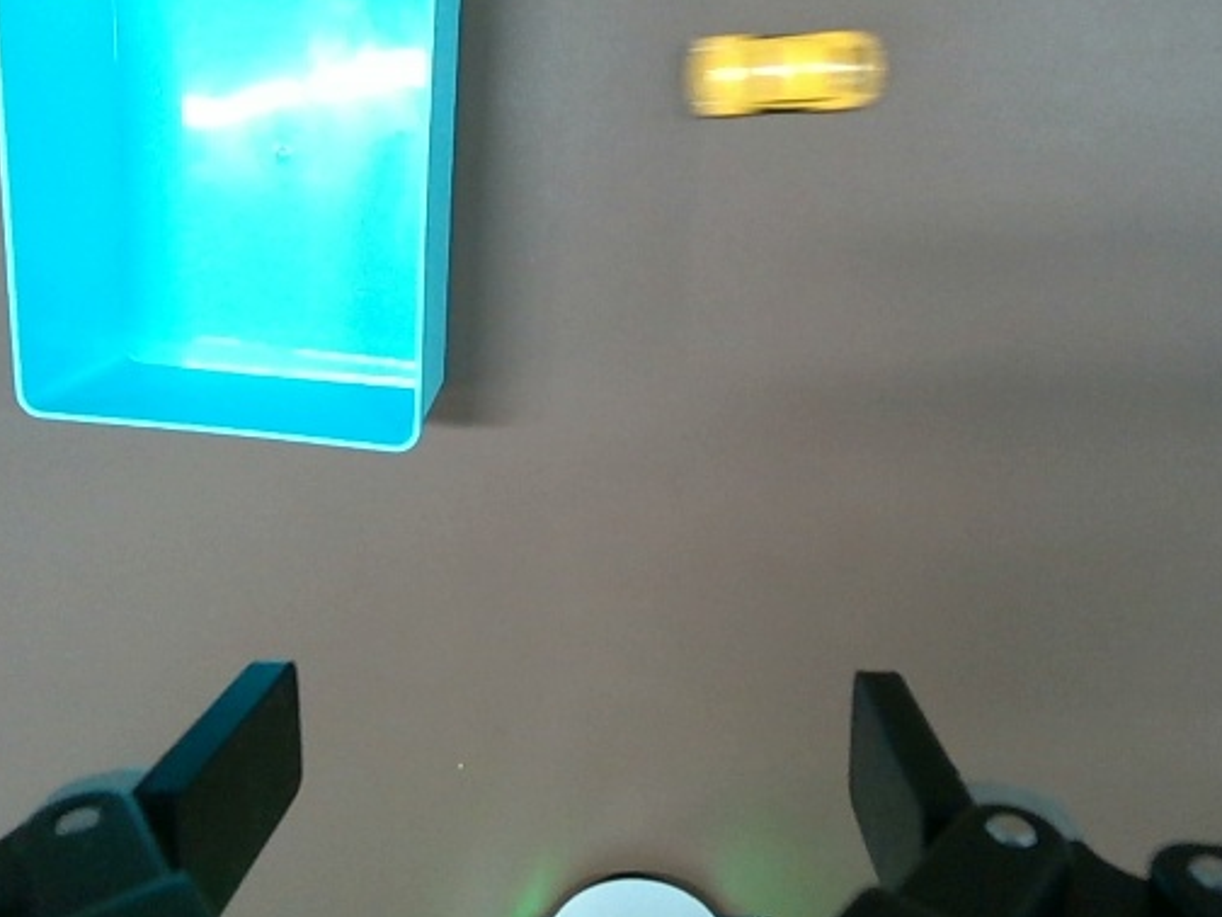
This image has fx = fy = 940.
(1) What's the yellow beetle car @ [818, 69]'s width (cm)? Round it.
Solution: 4 centimeters
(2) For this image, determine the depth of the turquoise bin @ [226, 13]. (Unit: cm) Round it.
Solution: 59 centimeters
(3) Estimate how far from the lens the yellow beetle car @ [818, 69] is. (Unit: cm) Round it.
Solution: 57 centimeters
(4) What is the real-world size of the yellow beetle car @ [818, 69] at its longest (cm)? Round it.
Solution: 13 centimeters
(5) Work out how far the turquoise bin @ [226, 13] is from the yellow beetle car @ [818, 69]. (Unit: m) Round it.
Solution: 0.37 meters
